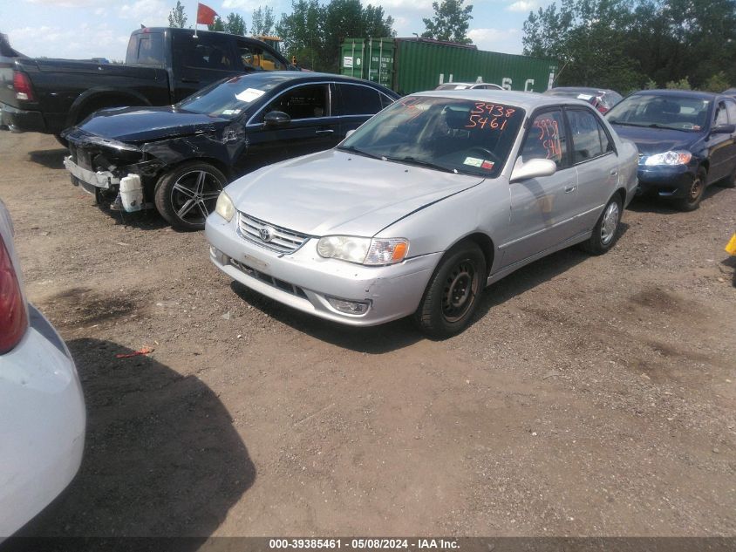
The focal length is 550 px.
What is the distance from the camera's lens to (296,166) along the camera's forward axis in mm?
4344

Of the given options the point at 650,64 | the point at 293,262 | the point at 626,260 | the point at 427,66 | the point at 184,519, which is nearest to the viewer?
the point at 184,519

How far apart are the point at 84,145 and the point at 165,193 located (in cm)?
93

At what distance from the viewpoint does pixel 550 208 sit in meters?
4.47

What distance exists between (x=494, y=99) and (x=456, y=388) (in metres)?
2.51

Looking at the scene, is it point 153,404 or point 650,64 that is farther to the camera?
point 650,64

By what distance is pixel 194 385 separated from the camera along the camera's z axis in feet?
10.4

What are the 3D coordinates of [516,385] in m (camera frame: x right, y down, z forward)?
(0.92, 0.68, 3.40)

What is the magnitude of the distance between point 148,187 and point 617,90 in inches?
1680

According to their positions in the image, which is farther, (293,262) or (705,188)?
(705,188)

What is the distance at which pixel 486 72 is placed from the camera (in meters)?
24.1

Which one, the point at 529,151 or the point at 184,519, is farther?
the point at 529,151

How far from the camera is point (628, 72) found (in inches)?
1620

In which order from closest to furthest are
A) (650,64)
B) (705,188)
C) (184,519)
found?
(184,519) < (705,188) < (650,64)

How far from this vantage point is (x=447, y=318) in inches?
150

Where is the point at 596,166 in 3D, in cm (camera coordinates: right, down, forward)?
(213, -102, 510)

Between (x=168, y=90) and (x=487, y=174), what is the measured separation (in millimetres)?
6672

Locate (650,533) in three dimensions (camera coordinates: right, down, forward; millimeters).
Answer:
(1219, 1112, 2364)

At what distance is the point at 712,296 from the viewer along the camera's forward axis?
16.5 feet

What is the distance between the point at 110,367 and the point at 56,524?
1.20 metres

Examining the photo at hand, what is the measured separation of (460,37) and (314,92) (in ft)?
185

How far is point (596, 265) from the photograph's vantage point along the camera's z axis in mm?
5584

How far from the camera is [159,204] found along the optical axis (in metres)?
5.43
